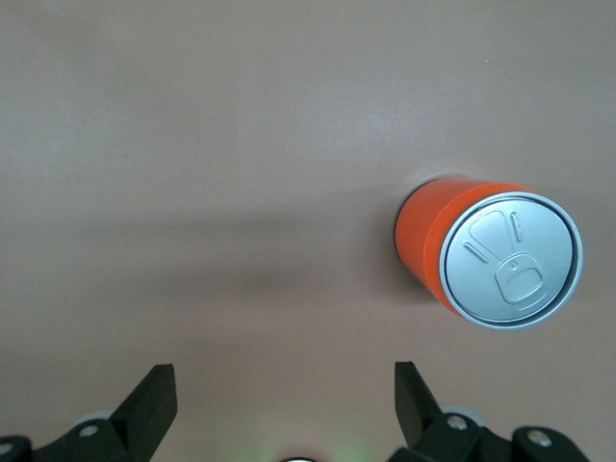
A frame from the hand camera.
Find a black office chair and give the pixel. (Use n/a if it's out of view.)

n/a

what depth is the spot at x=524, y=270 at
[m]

0.43 m

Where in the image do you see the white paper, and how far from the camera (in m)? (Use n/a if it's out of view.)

n/a

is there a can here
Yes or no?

yes

